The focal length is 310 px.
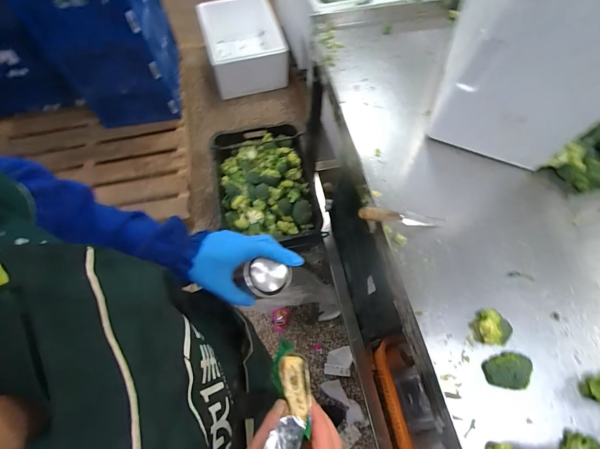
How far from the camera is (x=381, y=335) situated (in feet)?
3.662

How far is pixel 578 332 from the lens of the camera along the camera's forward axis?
23.06 inches

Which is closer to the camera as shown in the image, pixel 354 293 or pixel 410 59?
pixel 410 59

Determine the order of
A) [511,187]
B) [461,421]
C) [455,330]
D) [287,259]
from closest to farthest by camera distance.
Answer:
[287,259] → [461,421] → [455,330] → [511,187]

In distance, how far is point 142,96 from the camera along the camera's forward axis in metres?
1.666

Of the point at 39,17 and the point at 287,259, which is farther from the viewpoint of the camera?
the point at 39,17

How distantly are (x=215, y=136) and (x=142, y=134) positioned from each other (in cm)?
53.3

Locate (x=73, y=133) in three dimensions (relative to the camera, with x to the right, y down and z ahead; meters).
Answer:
(-1.280, -0.515, 1.774)

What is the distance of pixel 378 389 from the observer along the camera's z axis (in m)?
1.246

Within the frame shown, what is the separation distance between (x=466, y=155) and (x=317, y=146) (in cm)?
97.6

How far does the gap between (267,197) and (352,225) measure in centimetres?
43.6

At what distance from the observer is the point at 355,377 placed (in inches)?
50.89

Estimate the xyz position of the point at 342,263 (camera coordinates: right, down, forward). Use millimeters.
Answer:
(188, 173, 1378)

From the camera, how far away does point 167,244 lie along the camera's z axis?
1.305ft

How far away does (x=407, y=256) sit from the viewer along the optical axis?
0.646 metres

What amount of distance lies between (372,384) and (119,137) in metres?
1.797

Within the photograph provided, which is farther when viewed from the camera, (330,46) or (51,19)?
(51,19)

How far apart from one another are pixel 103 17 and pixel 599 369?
1.913 metres

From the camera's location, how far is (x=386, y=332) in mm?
1086

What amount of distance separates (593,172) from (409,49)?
0.575 metres

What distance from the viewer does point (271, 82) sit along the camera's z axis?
199.6cm

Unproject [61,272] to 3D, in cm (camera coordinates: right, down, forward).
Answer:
(-17.3, 3.5, 22.8)

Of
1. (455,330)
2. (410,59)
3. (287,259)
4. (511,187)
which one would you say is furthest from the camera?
(410,59)
